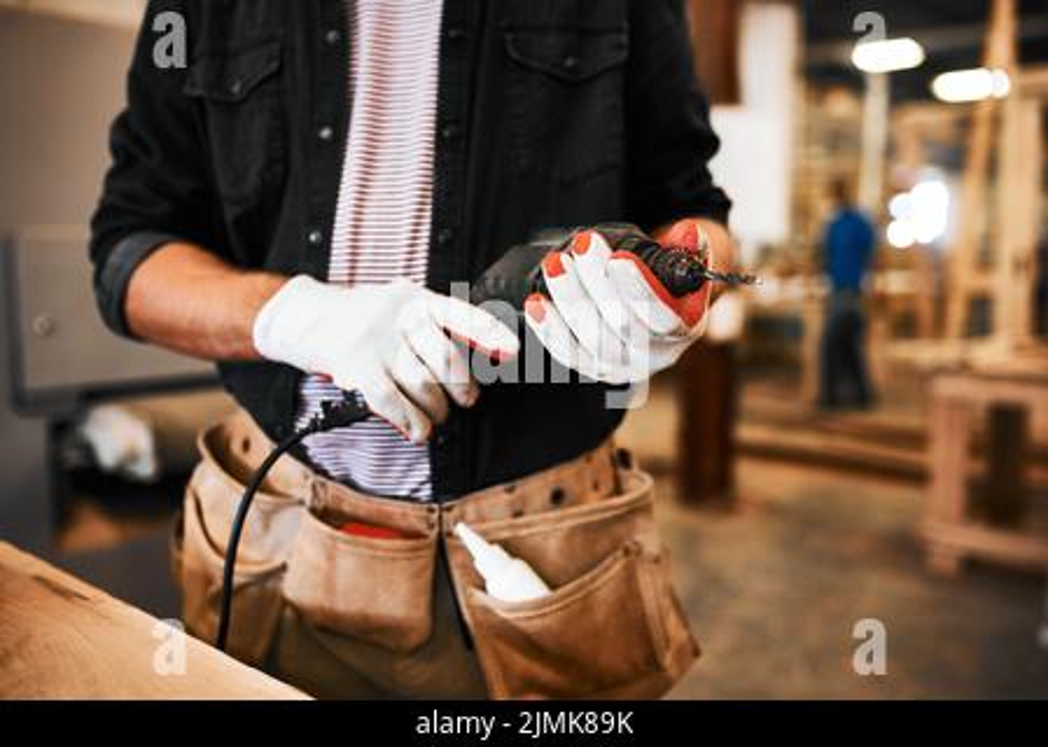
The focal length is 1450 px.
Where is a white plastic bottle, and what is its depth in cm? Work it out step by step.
Pixel: (502, 570)
Endpoints: (456, 528), (538, 598)
Size in pixels = √((538 − 456)² + (598 − 528)²) = 108 px
Actual size ≈ 8.8 cm
Depth = focal length × actual size ÷ size in pixels = 1450 × 8.8 ÷ 108 = 118.1 cm
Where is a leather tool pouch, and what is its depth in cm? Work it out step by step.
Pixel: (397, 577)
Endpoints: (178, 549), (678, 605)
Size in pixels = √((678 − 178)² + (605 − 549)²) = 503 px
Actual size ≈ 42.5 cm
Depth = focal length × actual size ÷ size in pixels = 1450 × 42.5 ÷ 503 = 122.5 cm
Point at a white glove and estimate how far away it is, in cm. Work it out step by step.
Pixel: (383, 344)
Endpoints: (255, 318), (512, 355)
Size in pixels = √((512 − 255)² + (355 − 318)²) = 260 px
Actual size ≈ 20.0 cm
Depth = focal length × actual size ÷ size in pixels = 1450 × 20.0 ÷ 260 = 111.5 cm
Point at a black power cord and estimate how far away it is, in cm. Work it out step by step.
Pixel: (260, 475)
Endpoints: (215, 645), (346, 395)
Size in pixels = √((346 − 215)² + (645 − 395)²) = 282 px
Actual size ≈ 22.6 cm
Depth = focal length × actual size ÷ size in pixels = 1450 × 22.6 ÷ 282 = 116.2 cm
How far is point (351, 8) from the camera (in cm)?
124.7
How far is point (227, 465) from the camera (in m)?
1.307
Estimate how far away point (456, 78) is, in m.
1.225
